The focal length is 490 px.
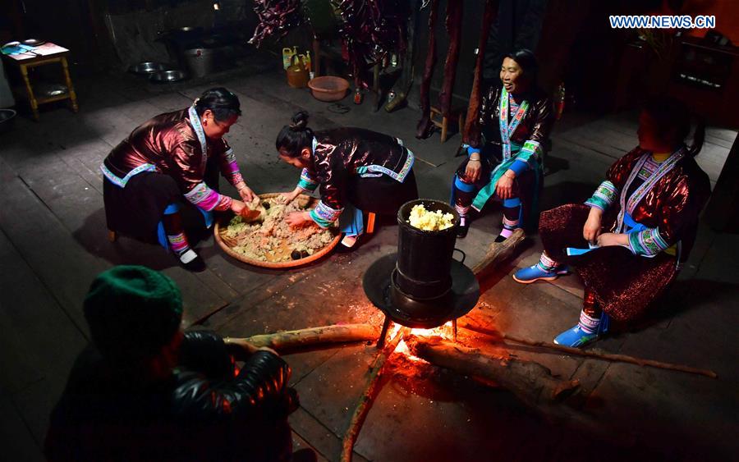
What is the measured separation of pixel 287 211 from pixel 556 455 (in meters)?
3.19

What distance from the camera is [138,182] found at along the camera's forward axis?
4.27 meters

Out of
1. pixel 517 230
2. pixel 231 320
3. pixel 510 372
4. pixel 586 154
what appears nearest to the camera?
pixel 510 372

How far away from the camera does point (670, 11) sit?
7.82 meters

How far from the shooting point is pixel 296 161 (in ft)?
14.2

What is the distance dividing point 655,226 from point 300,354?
8.96 ft

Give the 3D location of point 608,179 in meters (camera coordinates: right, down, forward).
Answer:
(1.88, -0.41, 3.85)

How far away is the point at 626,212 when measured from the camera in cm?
368

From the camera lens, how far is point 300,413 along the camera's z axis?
3.30 m

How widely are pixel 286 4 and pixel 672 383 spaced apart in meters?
5.40

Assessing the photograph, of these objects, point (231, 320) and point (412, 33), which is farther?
point (412, 33)

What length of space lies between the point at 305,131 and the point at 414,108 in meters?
4.46

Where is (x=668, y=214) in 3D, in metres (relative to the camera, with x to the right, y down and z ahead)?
(2.01, -0.11, 3.29)

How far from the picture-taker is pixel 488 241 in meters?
5.15

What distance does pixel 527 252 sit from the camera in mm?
5000

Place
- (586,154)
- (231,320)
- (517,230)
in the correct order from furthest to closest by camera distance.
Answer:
(586,154) > (517,230) > (231,320)

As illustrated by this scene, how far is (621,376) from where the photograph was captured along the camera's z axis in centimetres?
364

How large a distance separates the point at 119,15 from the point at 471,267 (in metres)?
8.82

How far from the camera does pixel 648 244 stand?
11.1ft

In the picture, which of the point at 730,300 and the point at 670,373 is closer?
the point at 670,373

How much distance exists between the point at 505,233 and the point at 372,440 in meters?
2.66

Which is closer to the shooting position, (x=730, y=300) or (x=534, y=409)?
(x=534, y=409)

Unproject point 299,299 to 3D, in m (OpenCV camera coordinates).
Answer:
(-0.61, 0.59, 4.26)
